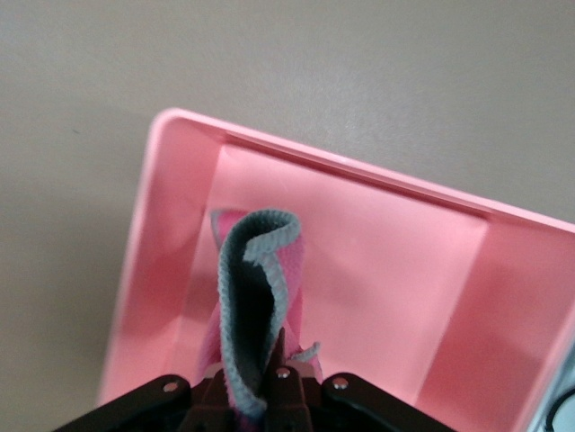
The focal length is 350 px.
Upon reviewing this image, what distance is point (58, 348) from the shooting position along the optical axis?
12.78 inches

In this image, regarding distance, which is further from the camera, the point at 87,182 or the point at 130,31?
the point at 87,182

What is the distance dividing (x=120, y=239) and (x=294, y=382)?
243mm

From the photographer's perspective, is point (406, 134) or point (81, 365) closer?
point (406, 134)

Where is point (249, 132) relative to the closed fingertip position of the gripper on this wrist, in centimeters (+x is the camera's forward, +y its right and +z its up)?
(4.4, -1.3, 11.0)

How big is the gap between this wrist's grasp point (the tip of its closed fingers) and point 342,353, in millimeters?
159

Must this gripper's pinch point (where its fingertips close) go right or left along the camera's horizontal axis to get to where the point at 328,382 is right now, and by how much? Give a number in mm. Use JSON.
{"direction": "right", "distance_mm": 23}

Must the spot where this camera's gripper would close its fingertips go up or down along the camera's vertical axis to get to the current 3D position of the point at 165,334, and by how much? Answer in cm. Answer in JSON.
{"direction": "down", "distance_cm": 3.8}

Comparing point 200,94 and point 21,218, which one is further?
point 21,218

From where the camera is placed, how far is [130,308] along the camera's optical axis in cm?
21.3

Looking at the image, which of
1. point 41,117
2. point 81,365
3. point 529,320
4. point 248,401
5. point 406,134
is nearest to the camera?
point 248,401

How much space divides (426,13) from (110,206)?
11.57 inches

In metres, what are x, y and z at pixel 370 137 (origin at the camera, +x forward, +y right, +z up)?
(0.270, 0.063, 0.062)

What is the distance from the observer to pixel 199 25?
26.6 centimetres

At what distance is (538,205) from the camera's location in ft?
0.89

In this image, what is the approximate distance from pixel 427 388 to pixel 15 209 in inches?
15.52

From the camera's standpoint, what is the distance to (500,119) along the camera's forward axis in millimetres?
262

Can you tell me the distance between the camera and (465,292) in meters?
0.28

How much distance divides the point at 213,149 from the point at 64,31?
156 mm

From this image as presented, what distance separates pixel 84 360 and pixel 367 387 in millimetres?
319

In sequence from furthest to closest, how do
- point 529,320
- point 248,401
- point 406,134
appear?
1. point 406,134
2. point 529,320
3. point 248,401

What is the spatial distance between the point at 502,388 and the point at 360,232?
143 millimetres

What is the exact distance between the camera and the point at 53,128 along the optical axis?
28.9 centimetres

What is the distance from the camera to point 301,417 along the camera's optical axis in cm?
8.8

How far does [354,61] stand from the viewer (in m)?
0.26

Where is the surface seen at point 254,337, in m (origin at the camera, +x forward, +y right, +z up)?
(0.122, -0.012, -0.042)

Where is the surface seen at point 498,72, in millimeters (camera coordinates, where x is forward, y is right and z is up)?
(257, 155, 108)
